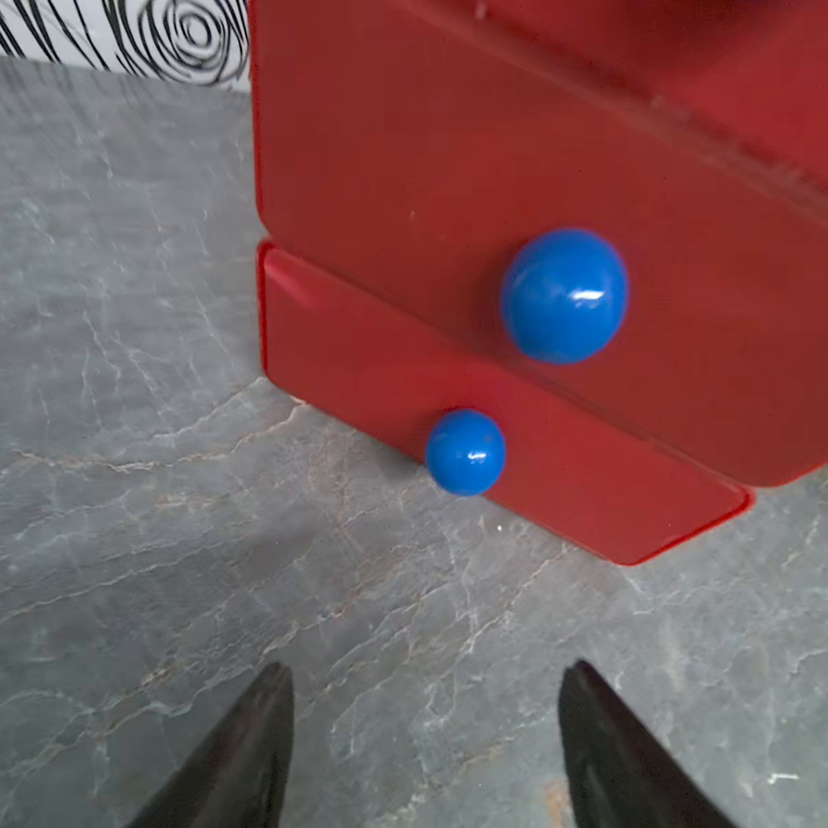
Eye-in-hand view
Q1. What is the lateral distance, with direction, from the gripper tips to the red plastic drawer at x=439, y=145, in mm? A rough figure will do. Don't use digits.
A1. Right four millimetres.

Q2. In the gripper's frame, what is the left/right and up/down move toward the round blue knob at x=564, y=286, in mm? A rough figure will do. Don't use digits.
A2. Right thirty-two millimetres and up sixty-five millimetres.

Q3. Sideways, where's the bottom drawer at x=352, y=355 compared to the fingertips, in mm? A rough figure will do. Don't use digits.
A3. Left twenty-seven millimetres.

